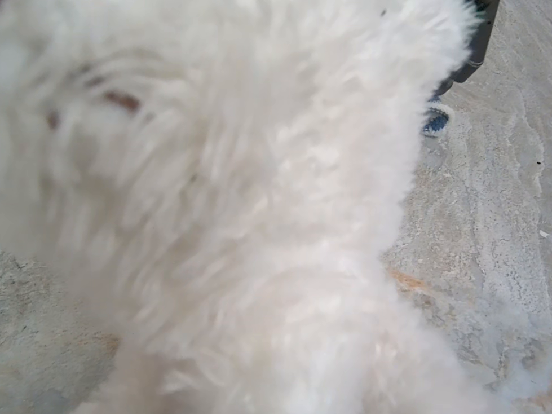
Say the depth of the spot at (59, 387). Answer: Approximately 17.6 cm
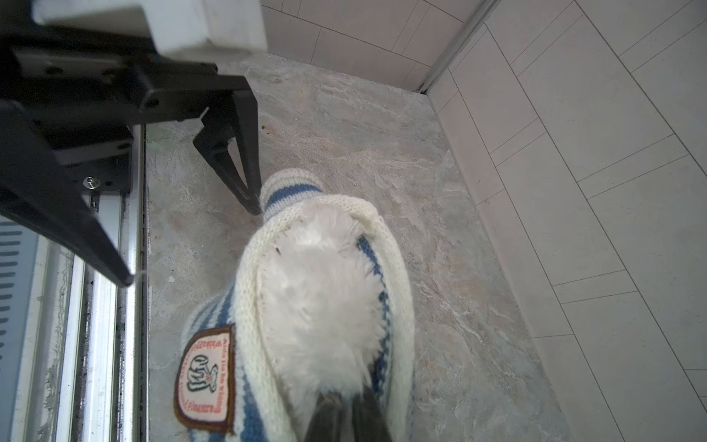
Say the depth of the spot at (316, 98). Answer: Approximately 55.7 cm
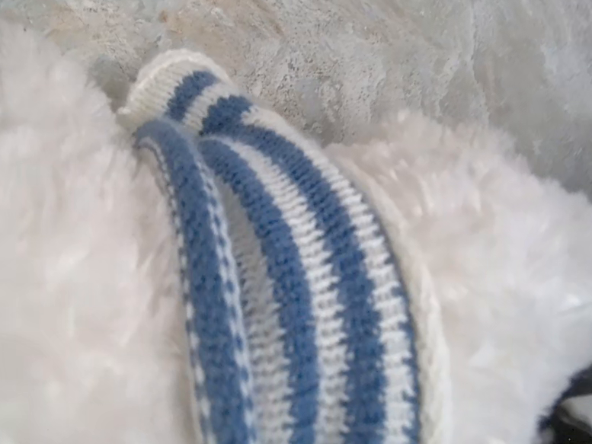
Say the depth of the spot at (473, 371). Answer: Approximately 10.8 cm
